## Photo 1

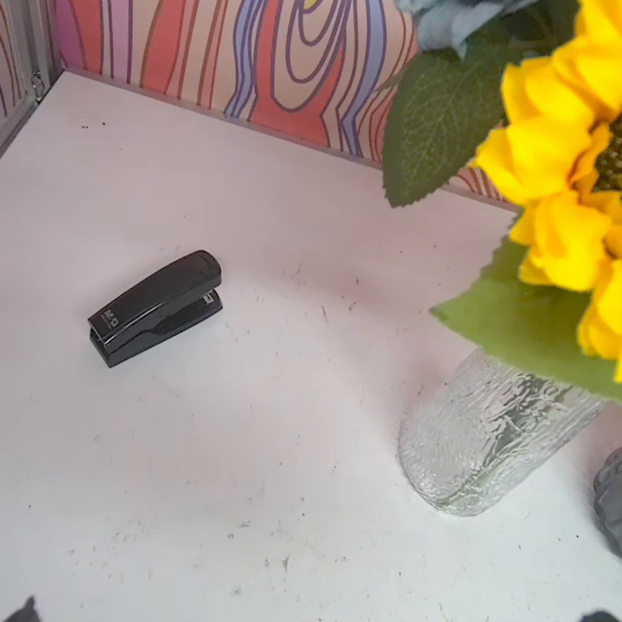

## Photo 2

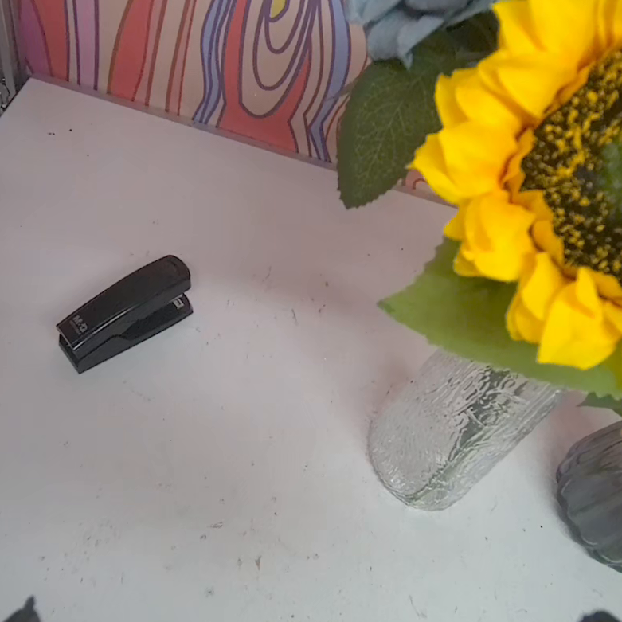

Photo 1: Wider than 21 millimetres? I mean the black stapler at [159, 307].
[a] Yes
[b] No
a
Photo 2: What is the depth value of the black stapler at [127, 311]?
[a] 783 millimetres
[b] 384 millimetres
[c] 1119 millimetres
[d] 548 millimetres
b
